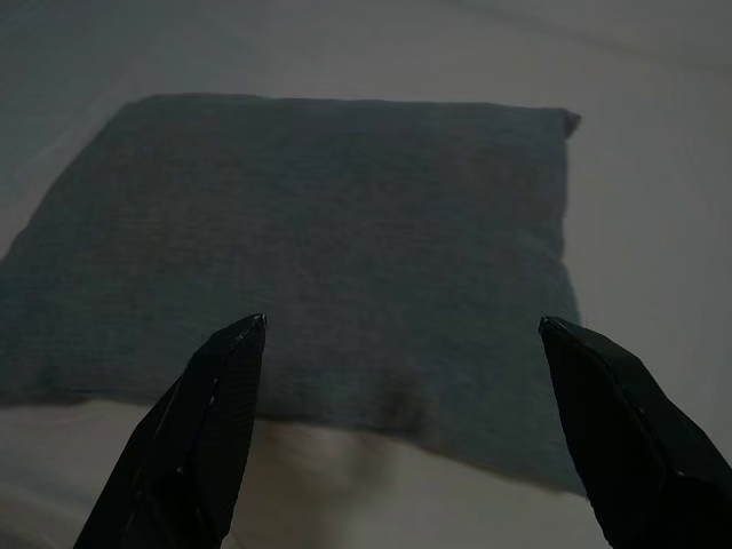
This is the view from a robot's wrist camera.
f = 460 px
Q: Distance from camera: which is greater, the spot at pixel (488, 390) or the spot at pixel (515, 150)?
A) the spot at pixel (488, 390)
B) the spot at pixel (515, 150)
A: B) the spot at pixel (515, 150)
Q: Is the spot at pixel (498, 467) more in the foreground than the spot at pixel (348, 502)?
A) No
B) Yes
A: B) Yes
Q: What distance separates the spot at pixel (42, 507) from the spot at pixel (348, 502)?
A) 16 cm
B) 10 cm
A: A) 16 cm
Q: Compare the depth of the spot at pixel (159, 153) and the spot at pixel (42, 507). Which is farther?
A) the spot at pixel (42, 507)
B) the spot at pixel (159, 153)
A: B) the spot at pixel (159, 153)
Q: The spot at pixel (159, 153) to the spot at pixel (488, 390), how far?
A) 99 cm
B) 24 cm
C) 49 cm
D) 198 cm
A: B) 24 cm
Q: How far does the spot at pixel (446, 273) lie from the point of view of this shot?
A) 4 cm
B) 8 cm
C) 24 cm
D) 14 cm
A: C) 24 cm
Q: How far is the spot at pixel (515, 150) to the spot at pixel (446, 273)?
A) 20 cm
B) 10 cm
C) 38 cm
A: B) 10 cm
